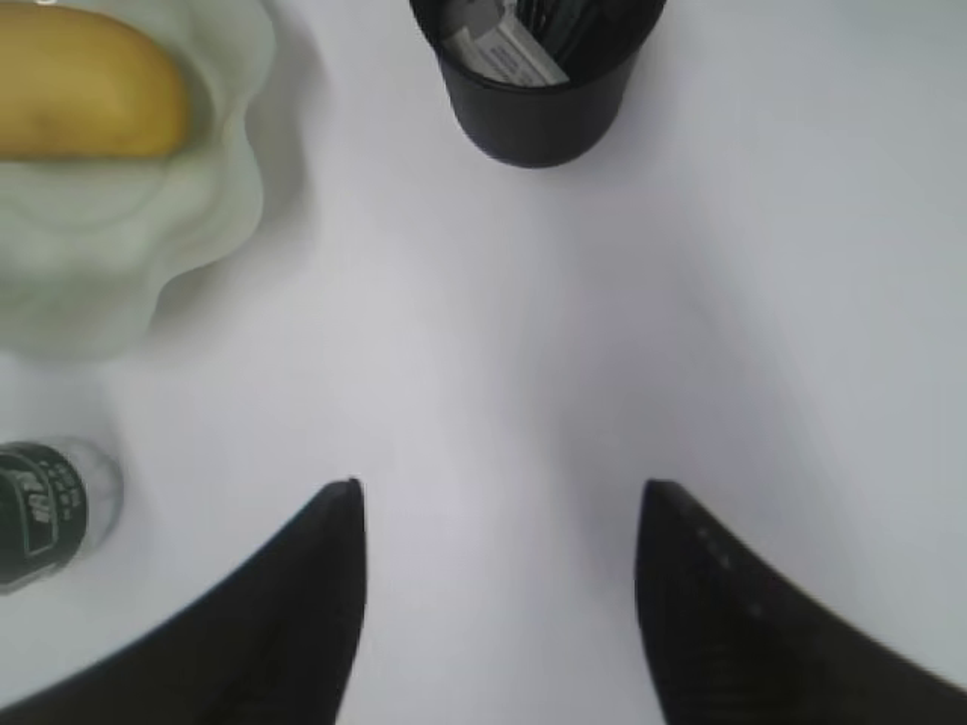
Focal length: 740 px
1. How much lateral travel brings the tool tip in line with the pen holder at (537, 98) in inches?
0.5 inches to the right.
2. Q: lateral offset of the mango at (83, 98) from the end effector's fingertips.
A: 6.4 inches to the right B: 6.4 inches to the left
B
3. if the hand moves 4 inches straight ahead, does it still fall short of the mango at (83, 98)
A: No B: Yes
B
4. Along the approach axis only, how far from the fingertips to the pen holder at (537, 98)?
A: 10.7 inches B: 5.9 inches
B
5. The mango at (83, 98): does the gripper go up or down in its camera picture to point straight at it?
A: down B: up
B
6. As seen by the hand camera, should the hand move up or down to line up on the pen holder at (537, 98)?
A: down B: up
B
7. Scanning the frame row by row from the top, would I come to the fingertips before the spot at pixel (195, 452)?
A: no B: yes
A
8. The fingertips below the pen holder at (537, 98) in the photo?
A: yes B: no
A
